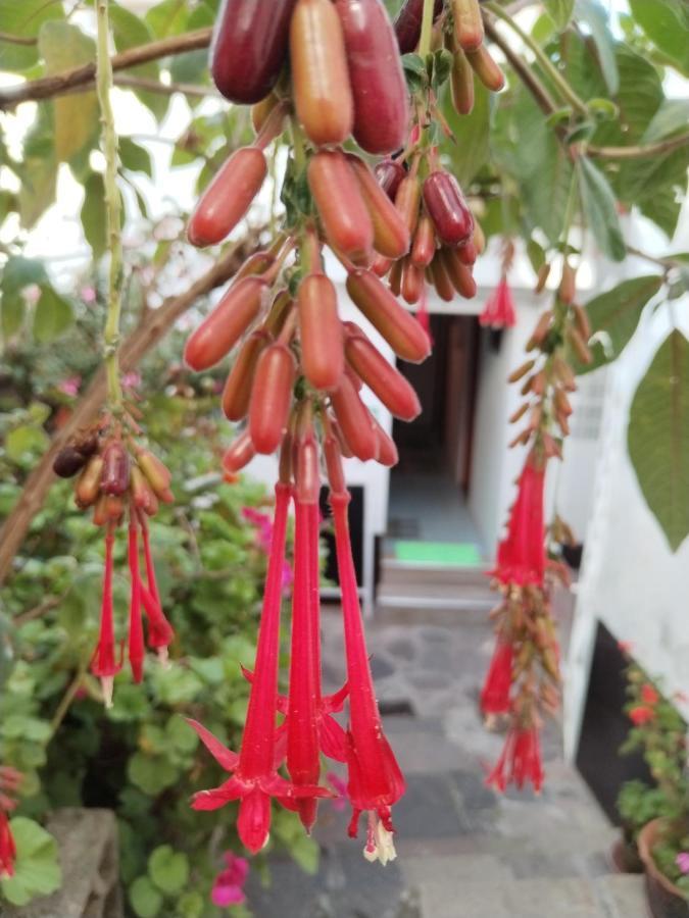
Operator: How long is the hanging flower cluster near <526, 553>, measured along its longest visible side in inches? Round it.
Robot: 11
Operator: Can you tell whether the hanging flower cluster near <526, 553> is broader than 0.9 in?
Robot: yes
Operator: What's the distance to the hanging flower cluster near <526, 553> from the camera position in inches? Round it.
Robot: 24
